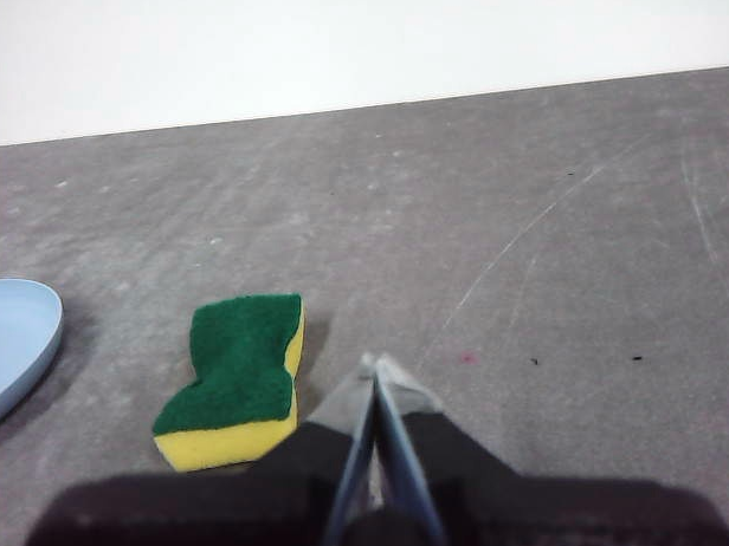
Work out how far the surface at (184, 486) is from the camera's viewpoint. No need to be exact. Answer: About 6 centimeters
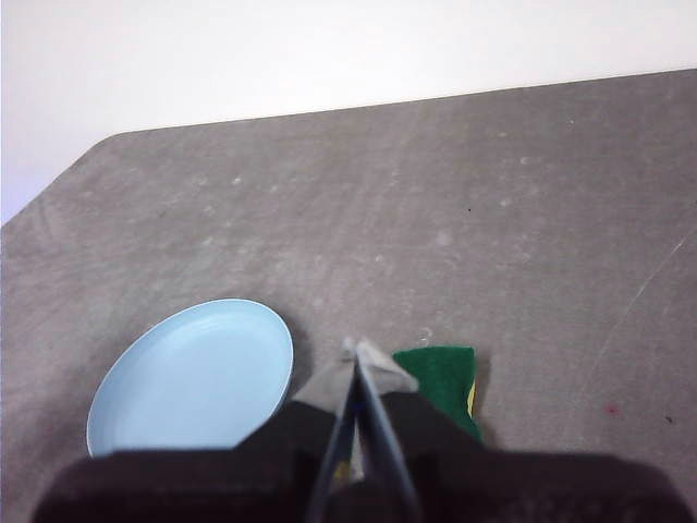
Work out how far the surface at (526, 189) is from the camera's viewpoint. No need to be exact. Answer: About 57 centimeters
